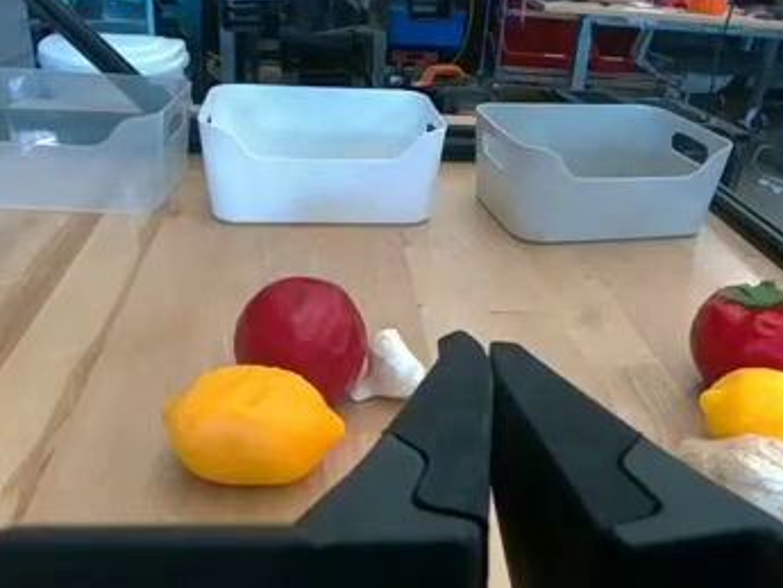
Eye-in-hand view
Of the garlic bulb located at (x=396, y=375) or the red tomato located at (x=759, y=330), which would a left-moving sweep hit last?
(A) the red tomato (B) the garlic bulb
B
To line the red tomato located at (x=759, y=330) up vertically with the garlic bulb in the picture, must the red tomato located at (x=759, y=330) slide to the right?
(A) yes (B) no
B
